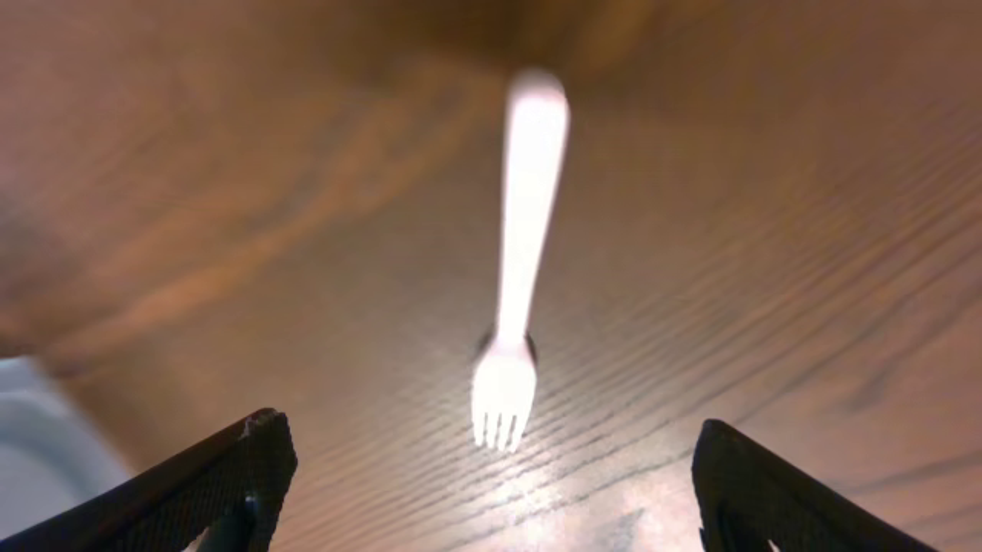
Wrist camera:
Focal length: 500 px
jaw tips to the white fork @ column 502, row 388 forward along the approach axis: 4.2 inches
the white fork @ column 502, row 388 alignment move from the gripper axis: 0.3 inches to the right / 2.6 inches down
